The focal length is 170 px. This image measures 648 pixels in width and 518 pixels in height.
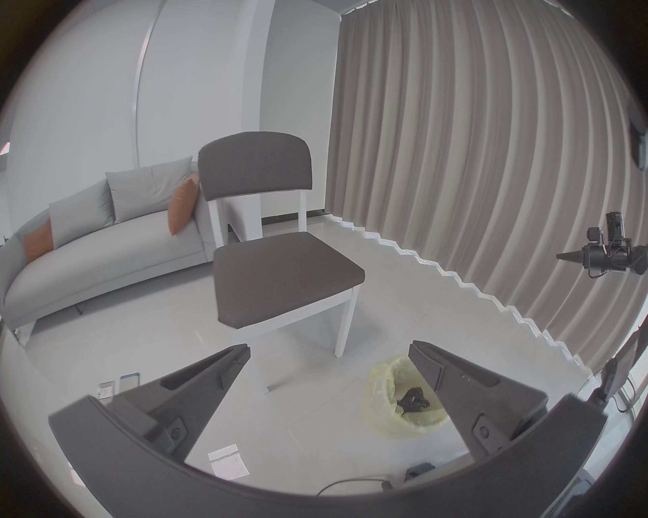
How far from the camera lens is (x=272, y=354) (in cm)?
67.2

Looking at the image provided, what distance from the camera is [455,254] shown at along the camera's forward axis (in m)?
1.208

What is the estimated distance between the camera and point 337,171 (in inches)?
80.77

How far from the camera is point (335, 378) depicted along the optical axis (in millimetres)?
604

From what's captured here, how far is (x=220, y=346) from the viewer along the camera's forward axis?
669 mm

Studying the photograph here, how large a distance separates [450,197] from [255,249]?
4.662 ft

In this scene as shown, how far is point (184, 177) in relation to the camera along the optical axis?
1.047 m

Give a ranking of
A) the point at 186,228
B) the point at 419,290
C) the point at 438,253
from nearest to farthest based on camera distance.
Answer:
the point at 186,228
the point at 419,290
the point at 438,253

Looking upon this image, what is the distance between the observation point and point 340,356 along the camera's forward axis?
687mm

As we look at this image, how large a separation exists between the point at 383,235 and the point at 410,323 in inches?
42.35

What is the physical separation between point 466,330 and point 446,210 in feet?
2.992

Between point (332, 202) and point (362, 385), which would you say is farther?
point (332, 202)

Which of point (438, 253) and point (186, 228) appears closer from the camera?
point (186, 228)

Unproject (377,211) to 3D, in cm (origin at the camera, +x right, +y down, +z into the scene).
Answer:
(54.6, -49.8, 176.9)

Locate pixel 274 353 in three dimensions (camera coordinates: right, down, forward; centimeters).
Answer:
(-21.9, 40.8, 68.0)

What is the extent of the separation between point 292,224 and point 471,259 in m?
1.812

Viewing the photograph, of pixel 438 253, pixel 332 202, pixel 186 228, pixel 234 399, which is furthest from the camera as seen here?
pixel 332 202

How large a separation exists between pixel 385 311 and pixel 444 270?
0.794 metres

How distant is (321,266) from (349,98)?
2197 mm

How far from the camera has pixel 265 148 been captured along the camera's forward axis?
520 mm

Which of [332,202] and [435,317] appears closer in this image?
[435,317]

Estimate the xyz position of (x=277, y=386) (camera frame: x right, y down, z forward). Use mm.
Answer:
(-183, 483, 556)

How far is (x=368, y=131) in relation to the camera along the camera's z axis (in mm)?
1503
